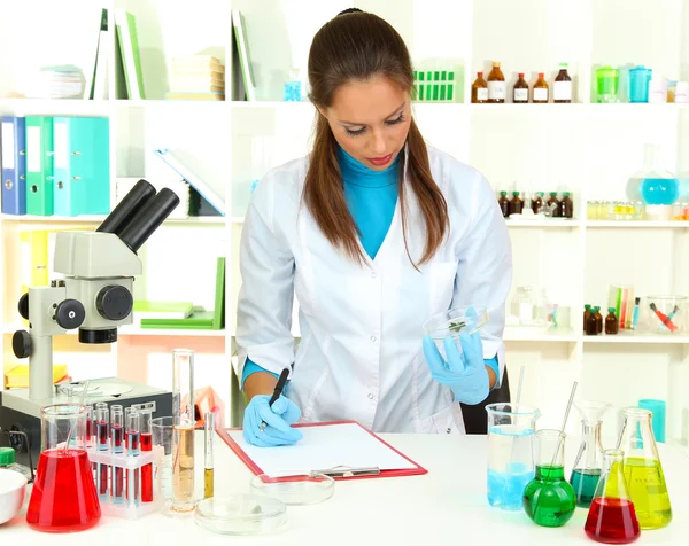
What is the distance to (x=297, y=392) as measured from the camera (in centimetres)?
193

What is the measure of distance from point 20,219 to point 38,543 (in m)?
2.53

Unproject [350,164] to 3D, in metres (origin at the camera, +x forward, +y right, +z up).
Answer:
(1.92, 0.01, 0.23)

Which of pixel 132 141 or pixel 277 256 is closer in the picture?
pixel 277 256

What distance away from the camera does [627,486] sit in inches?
48.3

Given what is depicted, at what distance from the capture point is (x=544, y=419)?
367cm

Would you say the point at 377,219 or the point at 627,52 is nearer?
the point at 377,219

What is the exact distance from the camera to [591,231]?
12.0 feet

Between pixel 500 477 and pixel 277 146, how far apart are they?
2541 mm

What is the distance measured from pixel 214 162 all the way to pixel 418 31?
0.97 m

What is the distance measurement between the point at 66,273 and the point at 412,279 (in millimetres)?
726

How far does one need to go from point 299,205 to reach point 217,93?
1.66 metres

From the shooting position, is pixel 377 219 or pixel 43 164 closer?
pixel 377 219

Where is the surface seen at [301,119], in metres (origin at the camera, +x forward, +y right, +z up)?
(3.64, -0.17, 0.62)

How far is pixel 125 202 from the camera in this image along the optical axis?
1.47m

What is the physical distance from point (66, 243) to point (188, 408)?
13.5 inches

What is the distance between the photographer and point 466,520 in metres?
1.25

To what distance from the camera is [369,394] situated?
6.15 ft

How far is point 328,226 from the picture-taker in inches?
73.1

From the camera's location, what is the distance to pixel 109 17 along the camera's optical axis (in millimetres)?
3312

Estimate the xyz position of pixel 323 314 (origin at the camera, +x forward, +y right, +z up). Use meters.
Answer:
(1.87, -0.04, -0.09)

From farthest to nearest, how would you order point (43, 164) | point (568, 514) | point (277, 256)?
point (43, 164) → point (277, 256) → point (568, 514)

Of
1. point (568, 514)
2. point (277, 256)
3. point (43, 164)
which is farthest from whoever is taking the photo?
point (43, 164)
